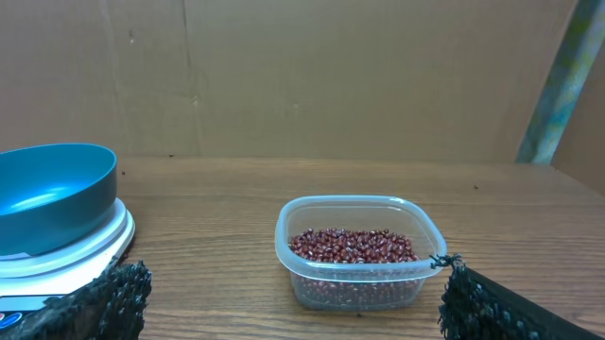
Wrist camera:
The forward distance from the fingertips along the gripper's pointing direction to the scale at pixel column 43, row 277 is 15.3 centimetres.
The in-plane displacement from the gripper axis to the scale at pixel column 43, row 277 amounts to 25.3 centimetres to the left and 15.0 centimetres down.
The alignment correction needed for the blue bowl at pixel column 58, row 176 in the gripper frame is 31.6 centimetres to the left and 10.2 centimetres down.
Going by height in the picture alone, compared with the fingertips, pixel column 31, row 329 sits lower.
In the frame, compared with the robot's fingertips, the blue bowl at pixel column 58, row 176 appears higher.
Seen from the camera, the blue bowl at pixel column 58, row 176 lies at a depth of 39.5 centimetres.
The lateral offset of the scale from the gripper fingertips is 25.3 centimetres to the left.
